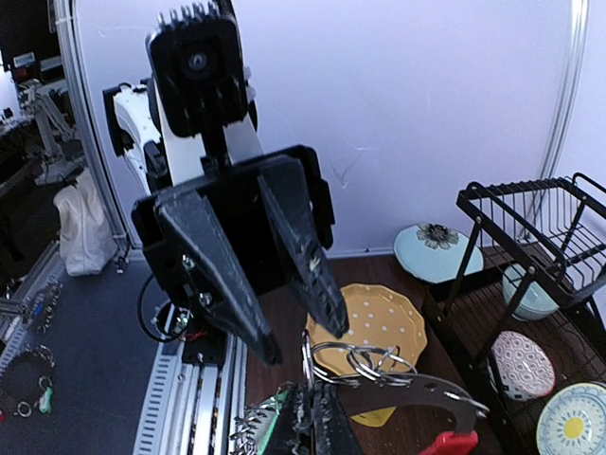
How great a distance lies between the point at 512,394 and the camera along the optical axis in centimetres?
31.6

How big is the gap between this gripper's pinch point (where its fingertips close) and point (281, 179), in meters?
0.090

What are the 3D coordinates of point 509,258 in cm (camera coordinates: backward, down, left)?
(-63.1, 7.6, -46.2)

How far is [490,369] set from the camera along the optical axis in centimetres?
36.1

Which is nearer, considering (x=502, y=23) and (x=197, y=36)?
(x=197, y=36)

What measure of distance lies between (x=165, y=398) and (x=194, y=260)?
40.8 centimetres

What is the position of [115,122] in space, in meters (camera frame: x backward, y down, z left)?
(-0.400, -0.150, 0.283)

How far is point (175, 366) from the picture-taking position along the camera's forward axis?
447mm

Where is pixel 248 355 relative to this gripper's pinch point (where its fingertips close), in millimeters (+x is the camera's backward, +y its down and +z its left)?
(-380, 151, 94)

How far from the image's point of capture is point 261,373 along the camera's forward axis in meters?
0.445

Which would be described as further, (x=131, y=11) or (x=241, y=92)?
(x=131, y=11)

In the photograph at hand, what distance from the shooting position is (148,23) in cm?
43.3

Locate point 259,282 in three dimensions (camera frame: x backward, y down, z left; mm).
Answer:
(-166, 31, 25)

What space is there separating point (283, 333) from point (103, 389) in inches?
12.53

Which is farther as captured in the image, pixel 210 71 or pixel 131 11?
pixel 131 11

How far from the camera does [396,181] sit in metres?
0.647

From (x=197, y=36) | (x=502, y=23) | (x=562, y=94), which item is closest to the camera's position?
(x=197, y=36)

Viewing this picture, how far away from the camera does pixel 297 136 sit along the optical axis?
1.918ft

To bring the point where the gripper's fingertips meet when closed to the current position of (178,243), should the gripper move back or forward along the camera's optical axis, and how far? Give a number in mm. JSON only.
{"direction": "forward", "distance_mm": 30}

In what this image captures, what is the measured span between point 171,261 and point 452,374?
44.7cm

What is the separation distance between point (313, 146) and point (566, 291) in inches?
19.00

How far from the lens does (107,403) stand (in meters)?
0.376

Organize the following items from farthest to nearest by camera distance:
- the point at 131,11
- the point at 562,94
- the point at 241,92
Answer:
the point at 562,94 → the point at 131,11 → the point at 241,92

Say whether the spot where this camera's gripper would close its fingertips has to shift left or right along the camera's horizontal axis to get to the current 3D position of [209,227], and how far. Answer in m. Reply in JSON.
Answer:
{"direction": "left", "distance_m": 0.039}

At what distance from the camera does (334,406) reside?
76mm

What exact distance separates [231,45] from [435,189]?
0.630 metres

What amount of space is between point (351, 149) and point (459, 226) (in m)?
0.340
